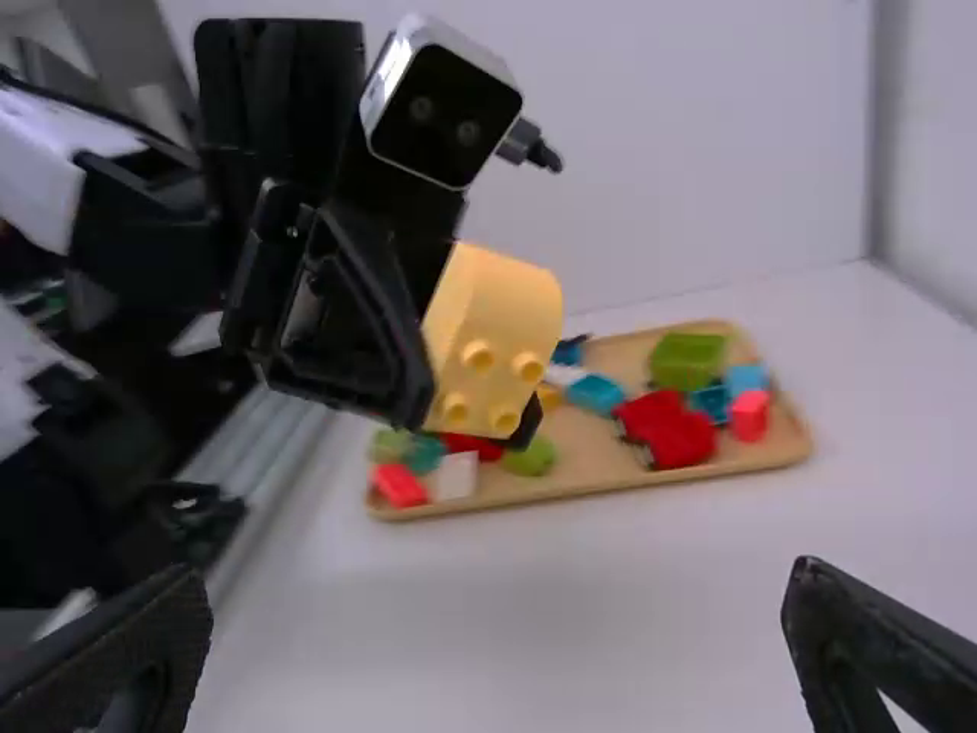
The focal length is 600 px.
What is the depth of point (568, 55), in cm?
66.9
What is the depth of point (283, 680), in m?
0.398
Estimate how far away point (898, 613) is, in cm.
7.2
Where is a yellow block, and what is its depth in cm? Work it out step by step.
Position in the image: (498, 312)
Edges: (456, 432), (515, 260)
Apparent span = √((515 − 456)² + (432 − 260)²) = 182 px
Physical span ≈ 4.9 cm
Depth = focal length × physical span ÷ apparent span = 600 × 4.9 ÷ 182 = 16.2 cm
